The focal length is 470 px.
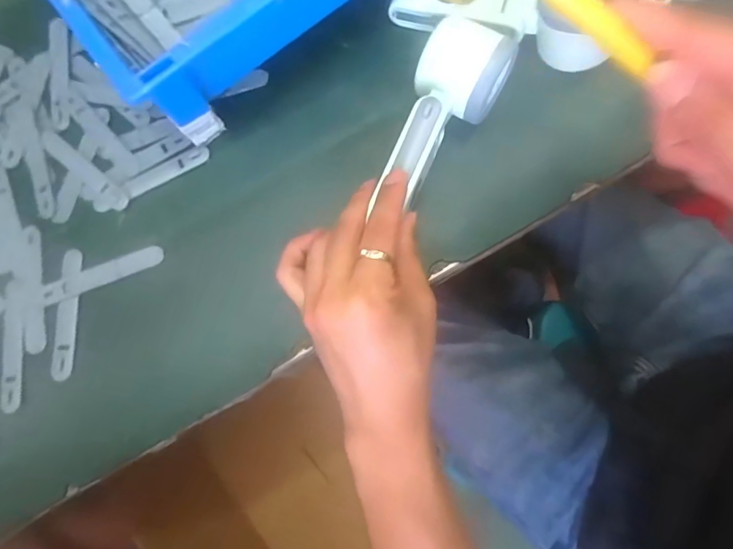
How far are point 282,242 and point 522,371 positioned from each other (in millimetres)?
310

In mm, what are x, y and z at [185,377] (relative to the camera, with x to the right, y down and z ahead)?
(-126, 72, 327)

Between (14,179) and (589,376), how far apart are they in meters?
0.53

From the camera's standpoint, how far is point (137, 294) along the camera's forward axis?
340 mm

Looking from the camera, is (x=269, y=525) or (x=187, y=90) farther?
(x=269, y=525)

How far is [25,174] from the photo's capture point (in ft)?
1.20

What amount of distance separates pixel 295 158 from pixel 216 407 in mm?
188

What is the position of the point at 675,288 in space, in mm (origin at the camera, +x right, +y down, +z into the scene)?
(322, 15, 492)

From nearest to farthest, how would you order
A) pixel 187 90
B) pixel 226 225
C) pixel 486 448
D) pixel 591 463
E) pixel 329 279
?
pixel 329 279 < pixel 187 90 < pixel 226 225 < pixel 591 463 < pixel 486 448

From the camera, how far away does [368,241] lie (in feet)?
0.90

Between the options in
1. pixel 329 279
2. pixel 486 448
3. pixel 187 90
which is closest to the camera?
pixel 329 279

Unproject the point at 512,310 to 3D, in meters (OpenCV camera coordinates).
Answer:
(0.203, 0.050, 0.654)

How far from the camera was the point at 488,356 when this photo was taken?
531 millimetres

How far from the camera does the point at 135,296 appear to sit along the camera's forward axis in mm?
340

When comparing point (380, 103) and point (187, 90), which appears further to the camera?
point (380, 103)

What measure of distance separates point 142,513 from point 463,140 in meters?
0.63

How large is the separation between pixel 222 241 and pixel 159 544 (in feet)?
1.26

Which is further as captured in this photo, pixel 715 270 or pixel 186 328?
pixel 715 270

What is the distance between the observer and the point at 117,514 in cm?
62.6

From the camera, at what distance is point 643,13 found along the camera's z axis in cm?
19.9

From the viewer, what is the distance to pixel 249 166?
0.36m

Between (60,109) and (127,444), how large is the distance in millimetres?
264

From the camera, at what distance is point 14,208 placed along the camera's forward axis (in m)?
0.36
